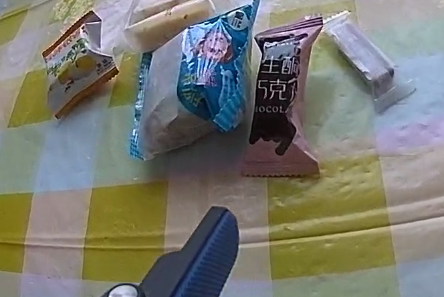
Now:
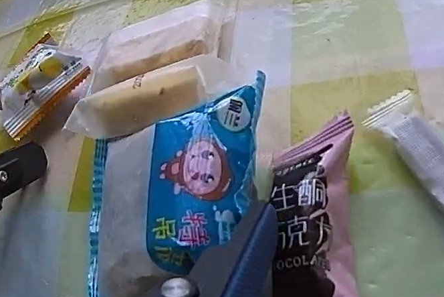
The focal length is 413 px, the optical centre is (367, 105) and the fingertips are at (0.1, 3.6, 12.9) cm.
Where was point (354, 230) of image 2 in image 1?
[306, 93]
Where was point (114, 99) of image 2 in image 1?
[151, 25]
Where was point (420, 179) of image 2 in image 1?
[348, 57]
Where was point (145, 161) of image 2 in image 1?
[178, 48]
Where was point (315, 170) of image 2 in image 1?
[295, 50]
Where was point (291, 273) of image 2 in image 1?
[269, 115]
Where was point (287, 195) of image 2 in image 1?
[273, 64]
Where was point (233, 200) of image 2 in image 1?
[233, 65]
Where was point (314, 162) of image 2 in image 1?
[294, 43]
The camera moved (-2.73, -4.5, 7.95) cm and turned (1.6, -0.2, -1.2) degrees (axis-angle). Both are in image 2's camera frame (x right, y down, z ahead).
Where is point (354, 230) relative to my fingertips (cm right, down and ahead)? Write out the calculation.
In image 1: (306, 93)
Lens distortion: small
Corrected for the turn = (306, 93) rotated by (-1.6, 0.2, 1.2) degrees = (308, 103)
Parallax in y = 103 − 230 = -127 px
Pixels from centre = 103 − 105 = -2 px
Depth = (focal length × move down − pixels from centre × move ahead) ÷ parallax = (413 × (-4.5) − (-2) × 7.95) ÷ (-127) = (-1858.5 − (-15.9)) ÷ (-127) = -1842.6 ÷ (-127) = 14.5 cm
Right of the camera = (x − centre x) × depth ÷ focal length = (354 − 367) × 14.5 ÷ 413 = -0.5 cm
Down from the camera = (y − centre y) × depth ÷ focal length = (230 − 105) × 14.5 ÷ 413 = 4.4 cm
Offset = (right, down, depth) − fingertips = (-0.5, 4.4, 14.5) − (0.1, 3.6, 12.9) = (-0.6, 0.8, 1.6) cm
Between the fingers? maybe
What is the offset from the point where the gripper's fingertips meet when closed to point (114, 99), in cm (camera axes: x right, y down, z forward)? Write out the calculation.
In image 1: (151, 25)
Lens distortion: too large to triangulate
Depth by eye ≈ 14.6 cm
Right of the camera ≈ -10.4 cm
Down from the camera ≈ -0.2 cm
Offset = (right, down, depth) − fingertips = (-10.4, -0.2, 14.6) − (0.1, 3.6, 12.9) = (-10.5, -3.8, 1.7) cm
Between the fingers? no
